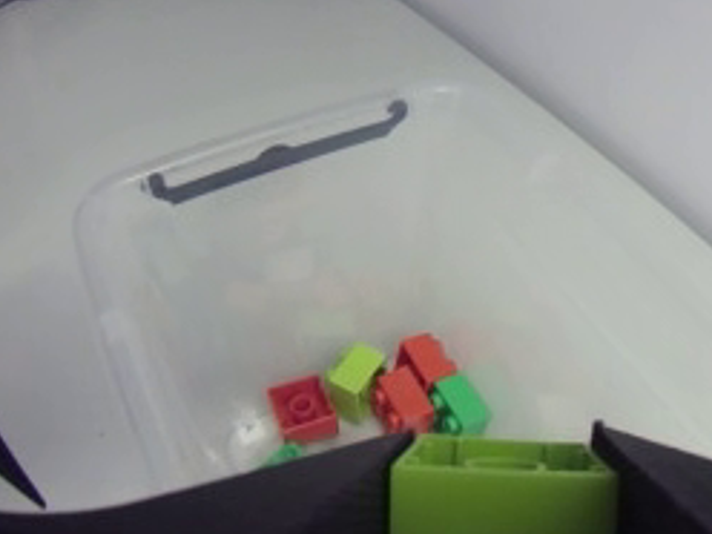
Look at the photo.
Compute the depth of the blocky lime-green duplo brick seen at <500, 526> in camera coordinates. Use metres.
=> Around 0.088 m
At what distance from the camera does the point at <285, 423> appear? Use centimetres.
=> Around 35.0 cm
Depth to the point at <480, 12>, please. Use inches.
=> Around 25.2 in
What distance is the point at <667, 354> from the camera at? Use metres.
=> Around 0.220 m
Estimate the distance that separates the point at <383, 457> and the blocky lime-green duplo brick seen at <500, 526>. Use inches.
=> Around 0.8 in
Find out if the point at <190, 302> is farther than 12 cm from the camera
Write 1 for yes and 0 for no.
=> 1
